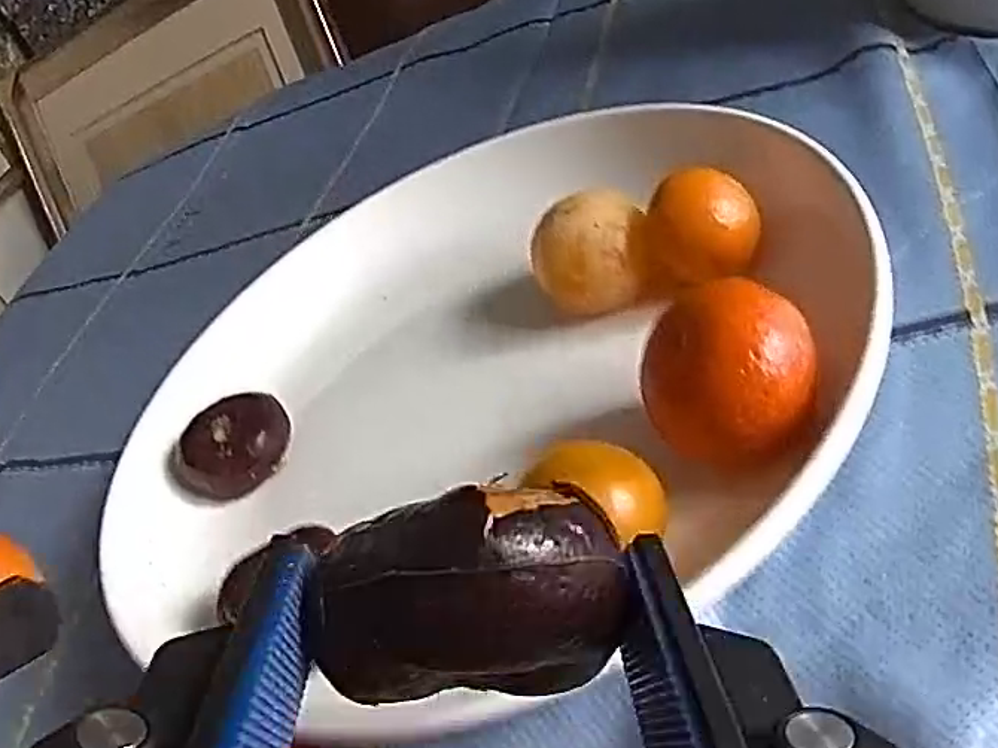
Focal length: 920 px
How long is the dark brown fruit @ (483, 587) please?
Around 39 mm

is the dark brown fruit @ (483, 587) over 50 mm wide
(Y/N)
N

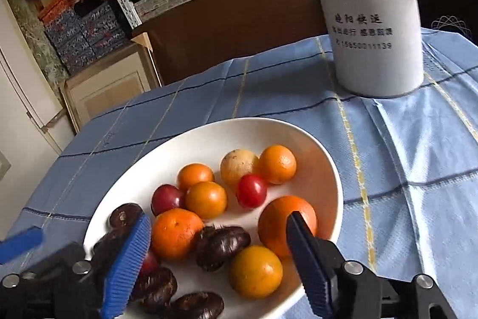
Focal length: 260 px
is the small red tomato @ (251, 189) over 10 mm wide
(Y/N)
Y

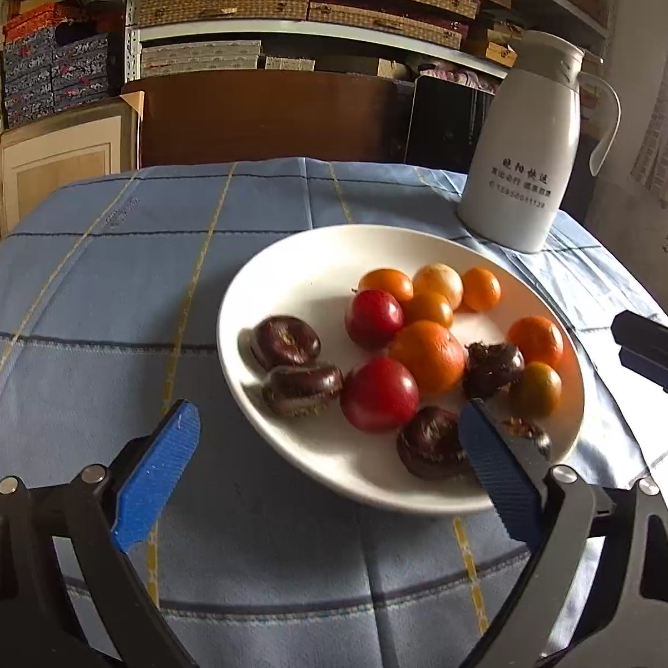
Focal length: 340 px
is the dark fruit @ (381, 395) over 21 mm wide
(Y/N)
Y

